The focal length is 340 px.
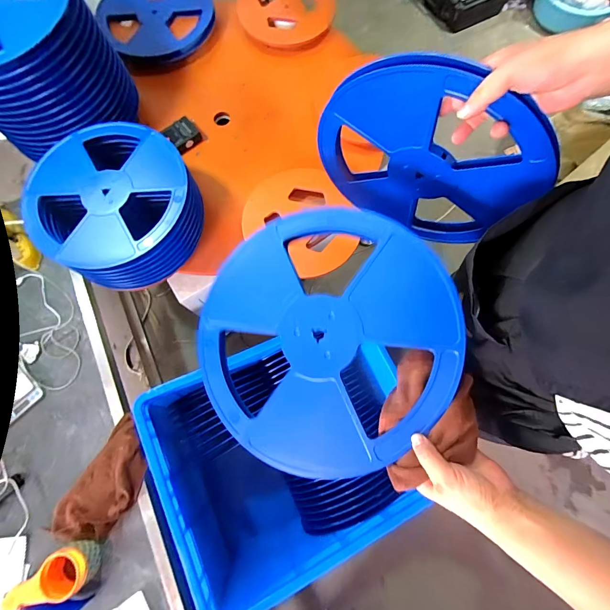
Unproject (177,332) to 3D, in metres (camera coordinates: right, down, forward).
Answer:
(-0.481, 0.103, 1.268)

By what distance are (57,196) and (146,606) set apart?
2.729 ft

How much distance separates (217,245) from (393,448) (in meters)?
0.62

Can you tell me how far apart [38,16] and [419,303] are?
0.88 meters

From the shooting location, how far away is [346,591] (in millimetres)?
1053

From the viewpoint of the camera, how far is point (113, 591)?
66.9 cm

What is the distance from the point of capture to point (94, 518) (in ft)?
2.26

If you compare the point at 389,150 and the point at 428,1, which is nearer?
the point at 389,150

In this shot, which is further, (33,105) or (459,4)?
(459,4)

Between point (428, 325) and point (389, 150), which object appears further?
point (389, 150)

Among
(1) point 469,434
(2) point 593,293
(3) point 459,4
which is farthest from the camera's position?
(3) point 459,4

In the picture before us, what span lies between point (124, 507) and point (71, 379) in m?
0.31

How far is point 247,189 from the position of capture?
0.86 metres

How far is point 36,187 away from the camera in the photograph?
668mm

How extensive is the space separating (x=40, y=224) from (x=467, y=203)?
0.77 meters

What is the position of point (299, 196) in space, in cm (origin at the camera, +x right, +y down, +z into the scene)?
(-1.2, -26.2, 81.4)

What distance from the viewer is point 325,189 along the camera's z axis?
0.81 m

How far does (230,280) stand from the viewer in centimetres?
45.4

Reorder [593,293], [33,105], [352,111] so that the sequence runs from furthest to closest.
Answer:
1. [33,105]
2. [352,111]
3. [593,293]

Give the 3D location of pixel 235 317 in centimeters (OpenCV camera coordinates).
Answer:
(-9.2, 1.6, 44.5)

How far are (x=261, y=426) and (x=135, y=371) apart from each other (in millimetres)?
970

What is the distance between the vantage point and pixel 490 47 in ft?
5.57

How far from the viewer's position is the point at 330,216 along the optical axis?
1.436ft
